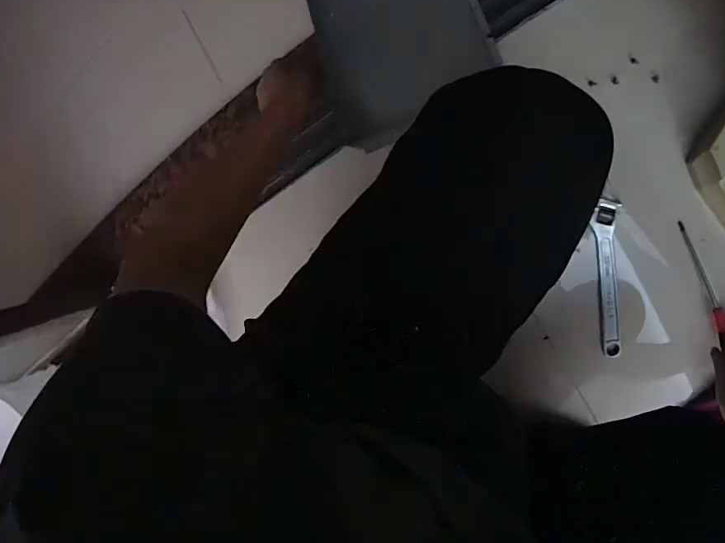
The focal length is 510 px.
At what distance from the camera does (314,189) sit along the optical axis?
0.682m

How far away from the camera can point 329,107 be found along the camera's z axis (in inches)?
26.48

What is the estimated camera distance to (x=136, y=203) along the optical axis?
79.4 cm

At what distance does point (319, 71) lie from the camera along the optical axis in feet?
2.215

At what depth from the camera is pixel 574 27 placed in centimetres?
55.2

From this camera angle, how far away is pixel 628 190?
56.9 cm

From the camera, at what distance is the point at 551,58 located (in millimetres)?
571

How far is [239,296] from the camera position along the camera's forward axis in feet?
2.354

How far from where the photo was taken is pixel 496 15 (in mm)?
575
